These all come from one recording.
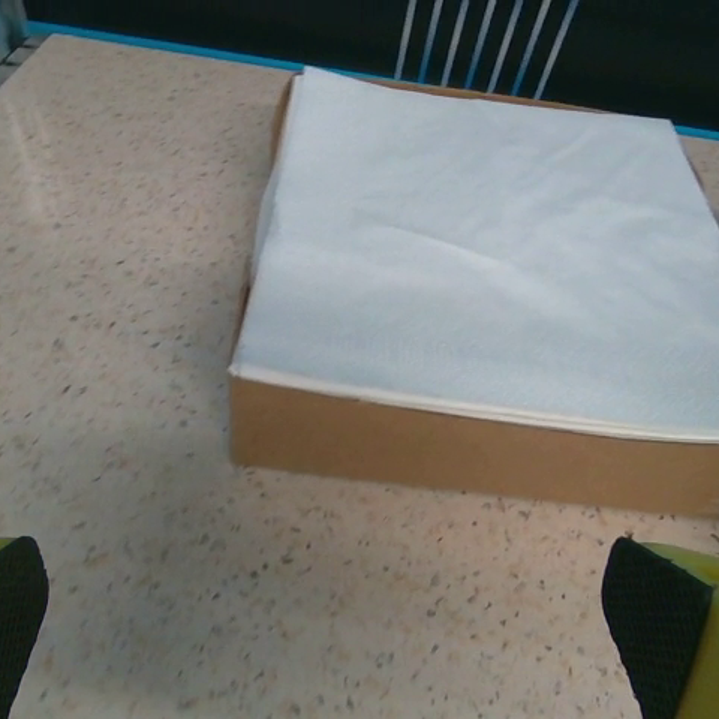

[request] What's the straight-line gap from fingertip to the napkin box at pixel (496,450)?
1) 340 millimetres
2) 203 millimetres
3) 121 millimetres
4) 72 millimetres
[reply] 3
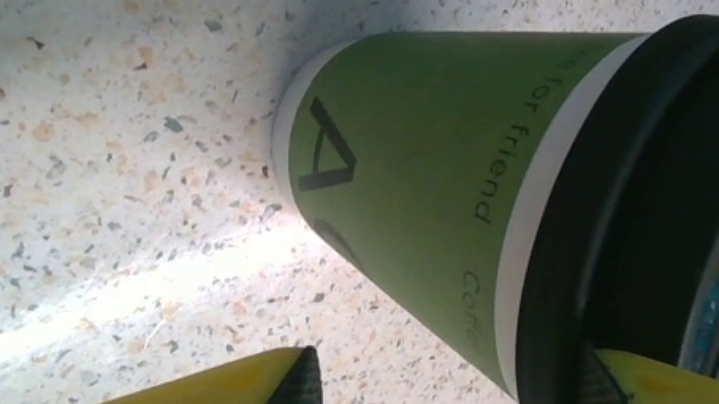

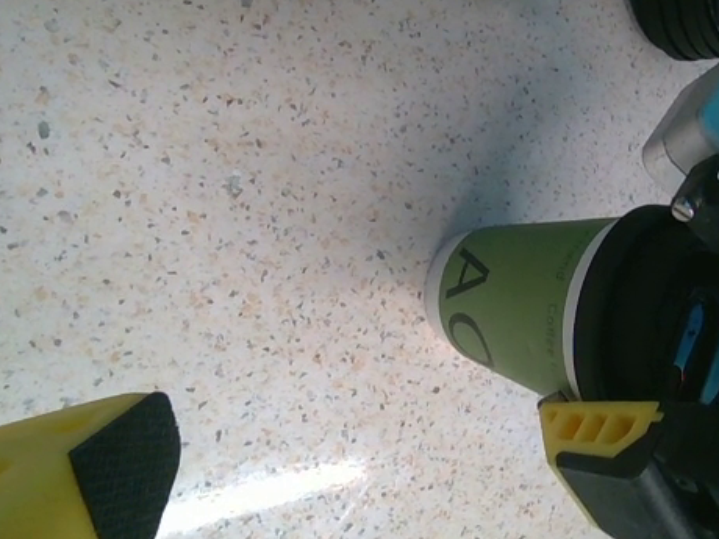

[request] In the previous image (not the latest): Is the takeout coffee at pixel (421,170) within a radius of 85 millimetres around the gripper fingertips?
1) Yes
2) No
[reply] 1
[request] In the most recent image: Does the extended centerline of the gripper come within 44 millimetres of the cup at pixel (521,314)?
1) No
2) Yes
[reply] 1
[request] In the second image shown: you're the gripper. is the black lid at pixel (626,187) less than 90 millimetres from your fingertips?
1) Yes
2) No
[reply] 1
